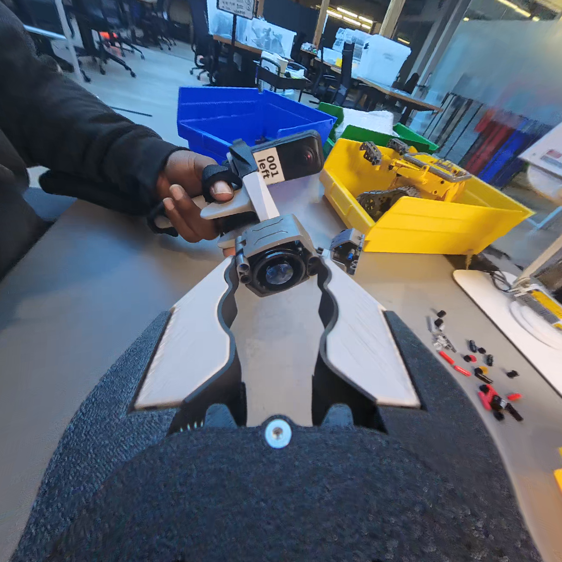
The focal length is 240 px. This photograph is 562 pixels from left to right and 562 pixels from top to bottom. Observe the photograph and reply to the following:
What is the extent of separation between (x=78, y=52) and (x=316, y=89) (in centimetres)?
328.2

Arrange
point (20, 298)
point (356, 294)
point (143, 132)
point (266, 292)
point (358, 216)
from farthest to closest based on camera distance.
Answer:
point (358, 216), point (143, 132), point (20, 298), point (266, 292), point (356, 294)

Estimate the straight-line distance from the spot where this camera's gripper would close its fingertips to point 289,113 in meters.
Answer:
0.60

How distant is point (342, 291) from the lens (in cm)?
10.3

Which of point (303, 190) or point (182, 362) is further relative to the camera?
point (303, 190)

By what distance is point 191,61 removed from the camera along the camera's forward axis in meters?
4.47

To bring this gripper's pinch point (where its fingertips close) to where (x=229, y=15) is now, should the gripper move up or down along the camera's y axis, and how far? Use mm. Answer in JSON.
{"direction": "up", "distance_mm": 2271}

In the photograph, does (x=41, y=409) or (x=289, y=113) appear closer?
(x=41, y=409)

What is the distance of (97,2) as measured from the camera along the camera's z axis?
9.144 ft

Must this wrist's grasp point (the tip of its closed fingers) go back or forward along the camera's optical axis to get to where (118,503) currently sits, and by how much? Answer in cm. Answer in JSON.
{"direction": "back", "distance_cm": 11.1}

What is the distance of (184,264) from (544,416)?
1.364 ft

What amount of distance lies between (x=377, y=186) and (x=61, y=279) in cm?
54.2

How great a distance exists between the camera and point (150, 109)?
2554 millimetres

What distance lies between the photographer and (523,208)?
1.298 ft

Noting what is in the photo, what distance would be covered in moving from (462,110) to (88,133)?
602.3cm

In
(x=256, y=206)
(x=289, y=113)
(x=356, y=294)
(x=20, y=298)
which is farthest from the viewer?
(x=289, y=113)

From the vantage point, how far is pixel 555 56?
3.10m

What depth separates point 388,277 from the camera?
0.35 meters

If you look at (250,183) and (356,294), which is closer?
(356,294)

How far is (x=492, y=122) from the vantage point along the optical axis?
380.0cm

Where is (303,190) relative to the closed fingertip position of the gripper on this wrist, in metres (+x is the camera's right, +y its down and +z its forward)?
(0.046, -0.170, 0.331)

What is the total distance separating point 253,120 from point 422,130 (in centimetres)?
589.9

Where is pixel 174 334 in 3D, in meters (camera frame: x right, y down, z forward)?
(-0.036, 0.018, 0.081)

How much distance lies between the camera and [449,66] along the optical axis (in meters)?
4.43

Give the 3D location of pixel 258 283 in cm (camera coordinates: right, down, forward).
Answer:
(-1.3, 0.1, 13.6)

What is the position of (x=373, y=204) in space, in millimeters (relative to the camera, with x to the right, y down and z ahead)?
(171, -142, 438)

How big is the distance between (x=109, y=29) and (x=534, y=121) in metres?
5.78
